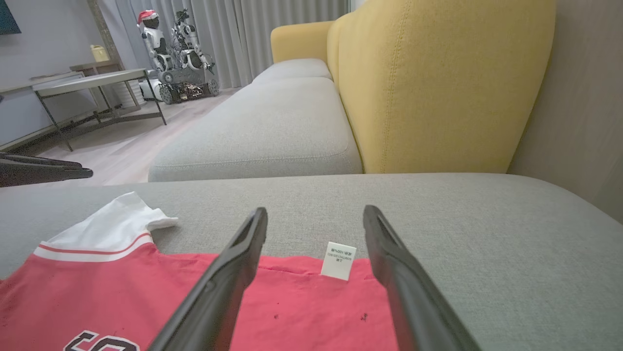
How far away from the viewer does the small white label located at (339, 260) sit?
8.6 in.
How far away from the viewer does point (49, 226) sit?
13.2 in.
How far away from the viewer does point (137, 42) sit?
124.8 in.
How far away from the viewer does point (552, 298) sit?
7.7 in.
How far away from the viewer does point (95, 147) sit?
70.5 in.
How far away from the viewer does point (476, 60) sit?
15.5 in.
